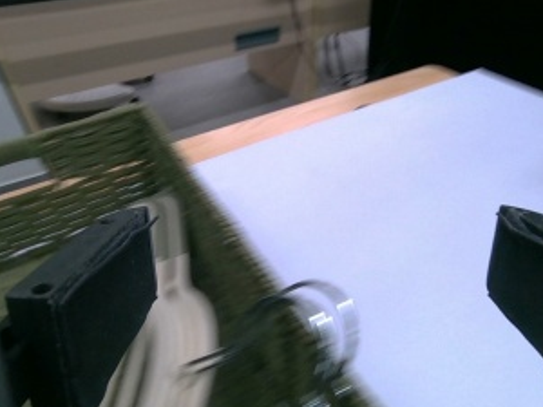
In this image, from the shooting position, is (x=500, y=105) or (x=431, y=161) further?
(x=500, y=105)

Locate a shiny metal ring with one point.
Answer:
(323,319)

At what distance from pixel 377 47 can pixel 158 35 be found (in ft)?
2.675

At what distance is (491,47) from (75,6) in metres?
1.245

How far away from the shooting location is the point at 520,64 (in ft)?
3.337

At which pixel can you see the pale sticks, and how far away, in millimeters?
[178,312], 230 millimeters

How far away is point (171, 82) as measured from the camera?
213.1cm

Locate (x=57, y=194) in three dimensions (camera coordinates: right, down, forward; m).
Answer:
(-0.187, -0.008, 0.347)

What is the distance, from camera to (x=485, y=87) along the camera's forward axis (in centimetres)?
64.8

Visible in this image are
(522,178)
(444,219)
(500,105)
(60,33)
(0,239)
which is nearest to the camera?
(0,239)

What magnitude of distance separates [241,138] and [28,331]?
0.516m

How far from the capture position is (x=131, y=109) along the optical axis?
34.4cm

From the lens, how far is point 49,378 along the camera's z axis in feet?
0.212

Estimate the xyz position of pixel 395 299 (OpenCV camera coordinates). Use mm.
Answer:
(105, 81, 329)

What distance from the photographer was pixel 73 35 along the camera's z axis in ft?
4.132

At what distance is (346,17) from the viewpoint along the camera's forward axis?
5.780 feet

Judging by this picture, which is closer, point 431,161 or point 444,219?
point 444,219

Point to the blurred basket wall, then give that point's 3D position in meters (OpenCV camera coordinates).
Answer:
(243, 257), at (-0.015, 0.030, 0.218)

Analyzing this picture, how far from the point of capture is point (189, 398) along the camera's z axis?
186 mm

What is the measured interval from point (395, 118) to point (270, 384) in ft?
1.427
